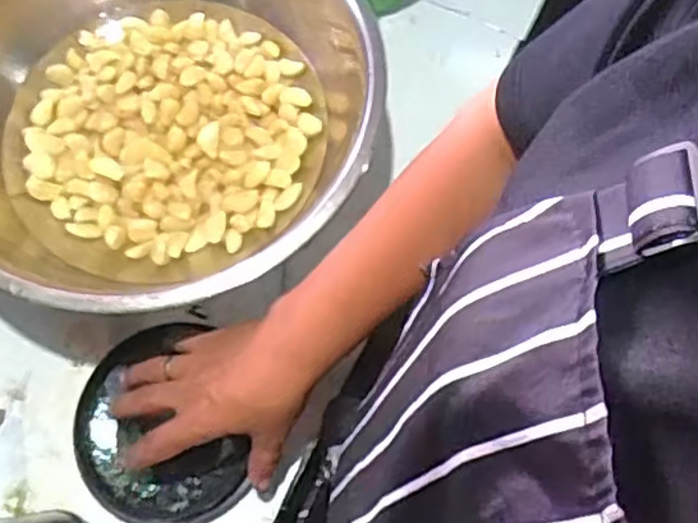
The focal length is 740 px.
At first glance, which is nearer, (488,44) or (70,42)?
(70,42)

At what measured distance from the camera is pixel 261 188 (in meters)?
0.608

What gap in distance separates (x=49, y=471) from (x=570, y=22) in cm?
48.6

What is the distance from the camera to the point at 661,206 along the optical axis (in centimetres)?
19.2

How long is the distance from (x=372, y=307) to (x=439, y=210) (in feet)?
0.256

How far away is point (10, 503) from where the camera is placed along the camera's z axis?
0.566 m

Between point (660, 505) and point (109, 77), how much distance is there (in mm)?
573

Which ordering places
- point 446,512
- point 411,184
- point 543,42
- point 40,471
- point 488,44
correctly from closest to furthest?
point 446,512 < point 543,42 < point 411,184 < point 40,471 < point 488,44

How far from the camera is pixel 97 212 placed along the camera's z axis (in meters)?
0.613

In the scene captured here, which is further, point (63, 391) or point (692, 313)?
point (63, 391)

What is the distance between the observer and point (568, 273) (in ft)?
0.702

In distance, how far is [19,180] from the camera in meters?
0.620

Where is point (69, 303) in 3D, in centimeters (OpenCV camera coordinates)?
(-18.1, 2.6, 48.4)

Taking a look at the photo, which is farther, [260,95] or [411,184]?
[260,95]

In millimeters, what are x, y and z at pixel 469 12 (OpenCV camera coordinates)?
(120, -247, 711)

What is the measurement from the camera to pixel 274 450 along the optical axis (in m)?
0.521

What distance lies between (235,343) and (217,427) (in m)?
0.056

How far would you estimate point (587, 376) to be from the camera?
194 millimetres

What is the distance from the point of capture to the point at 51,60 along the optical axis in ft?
2.102

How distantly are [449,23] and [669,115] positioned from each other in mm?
524

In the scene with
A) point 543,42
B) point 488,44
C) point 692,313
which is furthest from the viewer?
point 488,44

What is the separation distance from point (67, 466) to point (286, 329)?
8.87 inches

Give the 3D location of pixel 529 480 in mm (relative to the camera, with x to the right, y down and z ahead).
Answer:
(49, 59, 205)
